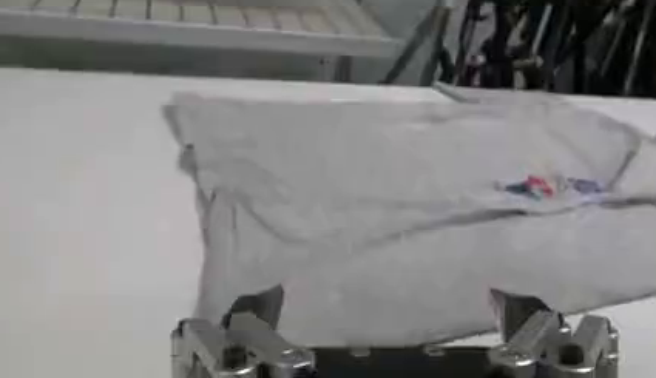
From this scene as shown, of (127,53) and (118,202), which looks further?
(127,53)

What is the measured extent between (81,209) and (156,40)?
60.3cm

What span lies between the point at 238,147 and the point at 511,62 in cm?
103.0

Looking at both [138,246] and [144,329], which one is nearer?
[144,329]

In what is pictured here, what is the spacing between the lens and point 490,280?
34.8 centimetres

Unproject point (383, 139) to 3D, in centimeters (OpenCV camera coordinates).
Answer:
(5.5, -4.9, 49.9)

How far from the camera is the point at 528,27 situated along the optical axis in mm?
1235

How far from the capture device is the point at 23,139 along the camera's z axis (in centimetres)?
41.5

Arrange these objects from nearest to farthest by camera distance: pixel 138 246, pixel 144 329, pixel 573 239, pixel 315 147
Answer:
pixel 144 329 < pixel 138 246 < pixel 573 239 < pixel 315 147

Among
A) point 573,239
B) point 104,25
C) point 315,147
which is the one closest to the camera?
point 573,239

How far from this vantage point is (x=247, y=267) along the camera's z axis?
1.081 feet

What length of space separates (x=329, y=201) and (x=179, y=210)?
4.40 inches

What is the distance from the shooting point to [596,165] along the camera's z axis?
51.9 cm

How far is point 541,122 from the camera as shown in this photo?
0.598 m

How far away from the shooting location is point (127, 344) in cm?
27.4

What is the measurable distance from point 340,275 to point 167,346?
0.113m

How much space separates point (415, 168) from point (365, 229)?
111 mm

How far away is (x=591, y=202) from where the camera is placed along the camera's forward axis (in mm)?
449

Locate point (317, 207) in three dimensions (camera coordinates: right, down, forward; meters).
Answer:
(-0.008, 0.014, 0.390)

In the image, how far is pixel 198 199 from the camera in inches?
14.97

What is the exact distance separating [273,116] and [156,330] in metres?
0.268

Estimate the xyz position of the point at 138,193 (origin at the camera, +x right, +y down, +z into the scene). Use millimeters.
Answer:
(-138, 3, 379)

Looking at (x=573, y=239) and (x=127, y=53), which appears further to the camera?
(x=127, y=53)
